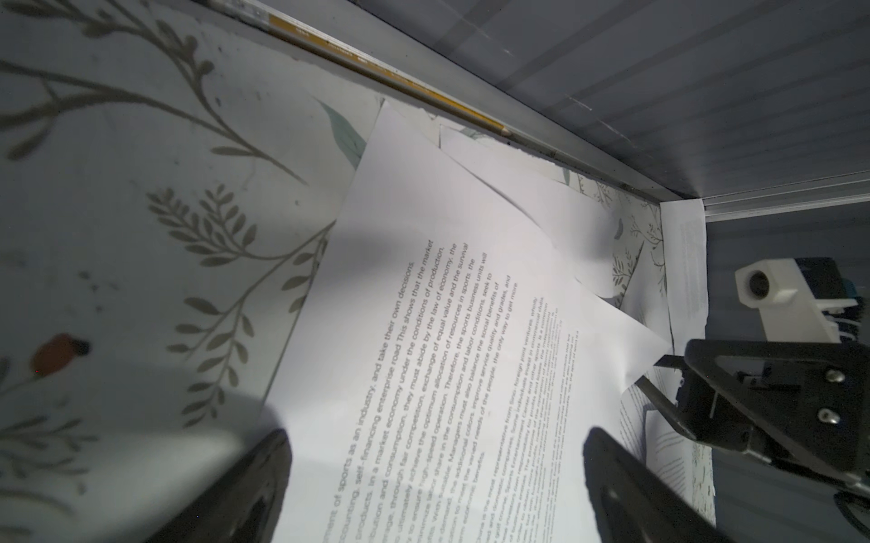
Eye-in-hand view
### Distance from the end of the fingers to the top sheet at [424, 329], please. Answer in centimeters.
5.0

